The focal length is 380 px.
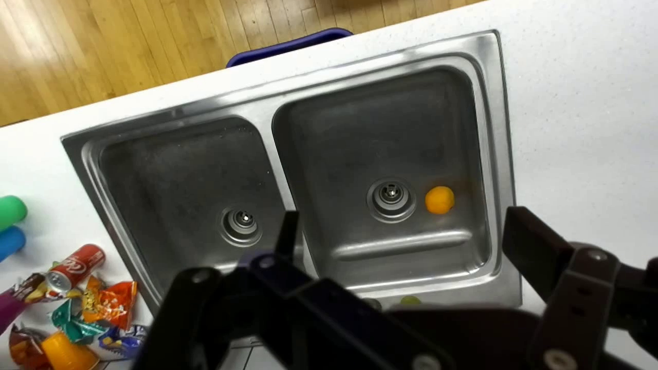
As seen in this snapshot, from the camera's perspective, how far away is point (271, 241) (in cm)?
93.9

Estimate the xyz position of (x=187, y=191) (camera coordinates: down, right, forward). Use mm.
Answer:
(27, -349, 905)

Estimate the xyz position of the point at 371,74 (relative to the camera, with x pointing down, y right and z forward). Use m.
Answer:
(-0.179, 0.066, 0.632)

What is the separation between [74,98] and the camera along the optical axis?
1656mm

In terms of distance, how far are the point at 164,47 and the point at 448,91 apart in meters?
1.26

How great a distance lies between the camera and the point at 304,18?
56.35 inches

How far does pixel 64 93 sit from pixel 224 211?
125.8cm

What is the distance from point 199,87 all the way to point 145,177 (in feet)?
1.07

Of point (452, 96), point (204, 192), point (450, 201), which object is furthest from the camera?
point (204, 192)

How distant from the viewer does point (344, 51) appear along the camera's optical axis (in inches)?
24.39

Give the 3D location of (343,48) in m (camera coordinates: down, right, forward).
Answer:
(-0.219, 0.018, 0.618)

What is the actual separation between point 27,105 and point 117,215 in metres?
1.36

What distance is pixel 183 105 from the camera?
68.9cm

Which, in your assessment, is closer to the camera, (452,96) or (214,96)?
(214,96)

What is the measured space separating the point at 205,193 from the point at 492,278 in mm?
665

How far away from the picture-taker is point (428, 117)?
30.22 inches

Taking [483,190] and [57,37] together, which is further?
[57,37]

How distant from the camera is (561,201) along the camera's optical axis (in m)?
0.68

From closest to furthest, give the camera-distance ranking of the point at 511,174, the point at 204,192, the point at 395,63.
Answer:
the point at 395,63 → the point at 511,174 → the point at 204,192

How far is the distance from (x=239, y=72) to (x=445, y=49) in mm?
350

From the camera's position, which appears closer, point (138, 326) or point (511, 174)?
point (511, 174)

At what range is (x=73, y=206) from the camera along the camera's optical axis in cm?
80.9

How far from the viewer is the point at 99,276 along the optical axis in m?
0.87
